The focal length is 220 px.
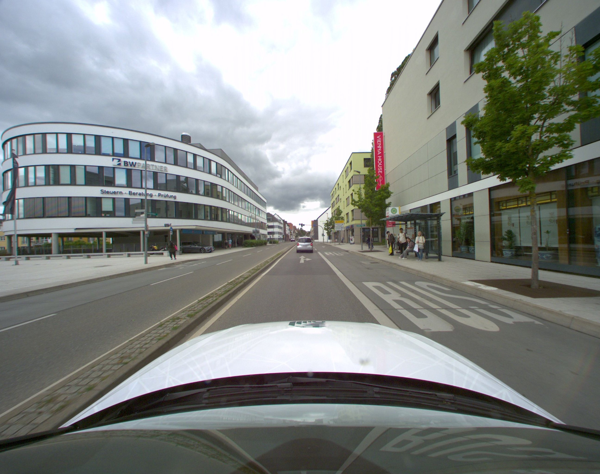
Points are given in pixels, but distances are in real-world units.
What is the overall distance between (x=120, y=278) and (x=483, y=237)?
56.3 feet

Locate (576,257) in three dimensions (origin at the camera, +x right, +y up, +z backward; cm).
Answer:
(871, -68, -720)

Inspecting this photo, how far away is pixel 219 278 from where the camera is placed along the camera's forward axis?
870 cm

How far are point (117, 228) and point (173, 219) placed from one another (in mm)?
6336

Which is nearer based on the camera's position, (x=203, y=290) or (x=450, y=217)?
(x=203, y=290)

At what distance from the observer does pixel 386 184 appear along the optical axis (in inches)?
753

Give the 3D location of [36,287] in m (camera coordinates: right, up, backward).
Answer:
(-9.59, -1.83, -8.05)

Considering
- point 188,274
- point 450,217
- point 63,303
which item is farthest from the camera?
point 450,217

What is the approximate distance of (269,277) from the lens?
8.52m

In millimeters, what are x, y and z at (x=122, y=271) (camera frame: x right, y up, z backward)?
(-9639, -1849, -11885)

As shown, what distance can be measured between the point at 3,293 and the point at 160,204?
3003cm

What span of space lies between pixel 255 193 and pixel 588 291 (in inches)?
2462

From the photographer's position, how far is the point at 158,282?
8577 millimetres

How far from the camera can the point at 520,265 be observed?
29.6 ft

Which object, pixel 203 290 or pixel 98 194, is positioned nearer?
pixel 203 290

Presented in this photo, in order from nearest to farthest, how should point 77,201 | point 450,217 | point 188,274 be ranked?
point 188,274 < point 450,217 < point 77,201

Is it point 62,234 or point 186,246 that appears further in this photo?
point 62,234

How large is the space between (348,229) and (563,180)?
37.1 m

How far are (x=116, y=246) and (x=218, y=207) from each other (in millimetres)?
17887

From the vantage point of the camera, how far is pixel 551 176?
25.8 ft

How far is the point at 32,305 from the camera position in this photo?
584cm

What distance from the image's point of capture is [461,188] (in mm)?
12126

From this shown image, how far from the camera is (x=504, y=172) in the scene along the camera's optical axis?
21.3 feet
